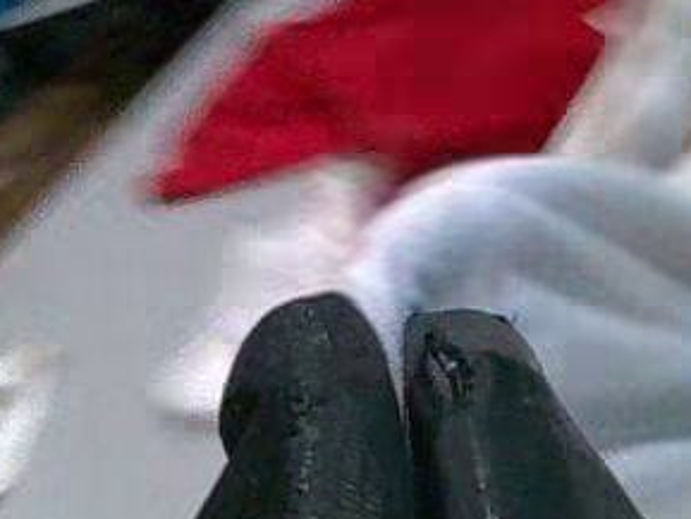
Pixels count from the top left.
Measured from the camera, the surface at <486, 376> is 8cm away.
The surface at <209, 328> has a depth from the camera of 50cm.
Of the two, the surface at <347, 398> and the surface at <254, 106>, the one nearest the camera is the surface at <347, 398>.
